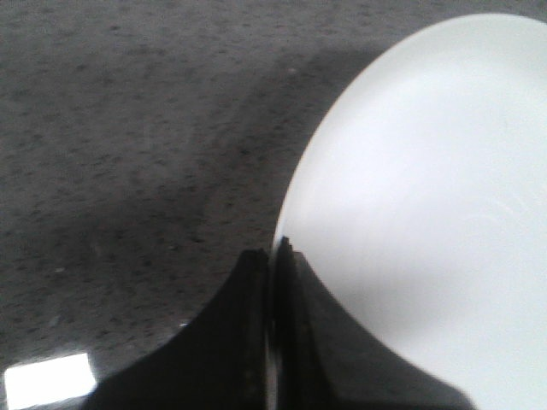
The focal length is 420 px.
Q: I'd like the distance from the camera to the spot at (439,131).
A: 175 millimetres
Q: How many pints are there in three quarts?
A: Three quarts is six pints.
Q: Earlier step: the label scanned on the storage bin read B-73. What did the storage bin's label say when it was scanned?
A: B-73
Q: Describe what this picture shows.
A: A smooth white object with a curved edge, much like a plate, rests over a dark speckled surface, with a blurry dark shape at the bottom and a small bright white patch in the lower left corner.
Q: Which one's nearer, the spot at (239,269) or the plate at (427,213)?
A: the spot at (239,269)
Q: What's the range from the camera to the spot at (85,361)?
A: 183 millimetres
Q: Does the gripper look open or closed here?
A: It's hard to tell, because only a blurry dark shape shows at the bottom edge and no separate fingers can be made out.
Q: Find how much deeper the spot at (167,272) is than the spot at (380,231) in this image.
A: 28 millimetres
